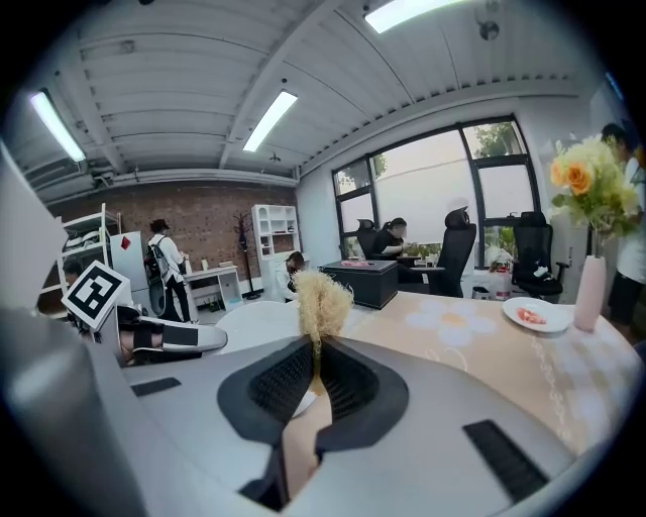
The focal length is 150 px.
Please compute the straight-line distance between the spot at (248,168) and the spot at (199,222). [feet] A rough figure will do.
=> 5 feet.
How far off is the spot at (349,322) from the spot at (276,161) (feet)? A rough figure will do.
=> 10 feet.
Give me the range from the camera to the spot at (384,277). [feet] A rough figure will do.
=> 1 foot.
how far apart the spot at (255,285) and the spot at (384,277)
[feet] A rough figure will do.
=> 11 feet.
